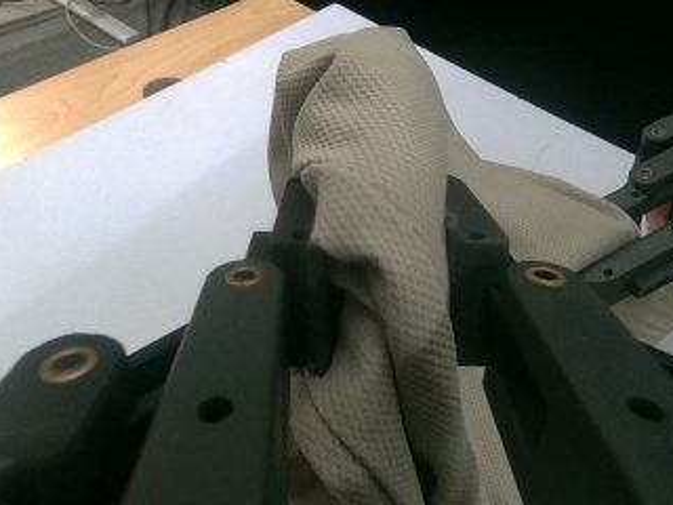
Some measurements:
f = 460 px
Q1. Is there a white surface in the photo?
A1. Yes, there is a white surface in the background.

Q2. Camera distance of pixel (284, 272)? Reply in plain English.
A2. From where the picture was taken, pixel (284, 272) is about 3.3 inches away.

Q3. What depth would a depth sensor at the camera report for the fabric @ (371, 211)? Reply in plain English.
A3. The image puts the fabric @ (371, 211) at a depth of 3.2 inches.

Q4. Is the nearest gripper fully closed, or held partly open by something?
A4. partly open, gripping something

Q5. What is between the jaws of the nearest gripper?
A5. a beige textured cloth

